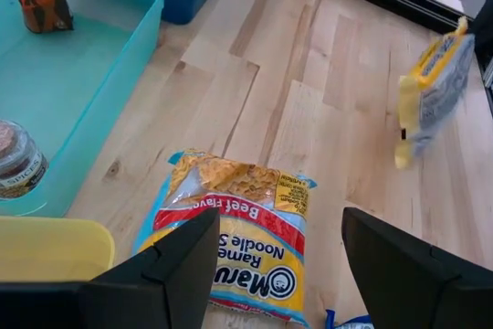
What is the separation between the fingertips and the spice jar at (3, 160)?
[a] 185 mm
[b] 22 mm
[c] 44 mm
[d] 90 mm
a
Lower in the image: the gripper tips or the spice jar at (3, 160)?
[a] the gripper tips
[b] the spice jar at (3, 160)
a
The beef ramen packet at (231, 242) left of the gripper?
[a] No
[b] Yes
b
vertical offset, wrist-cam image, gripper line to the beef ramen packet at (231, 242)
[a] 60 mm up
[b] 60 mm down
b
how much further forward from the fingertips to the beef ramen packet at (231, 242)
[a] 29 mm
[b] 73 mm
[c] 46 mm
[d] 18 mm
b
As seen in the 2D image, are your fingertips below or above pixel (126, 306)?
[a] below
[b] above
b
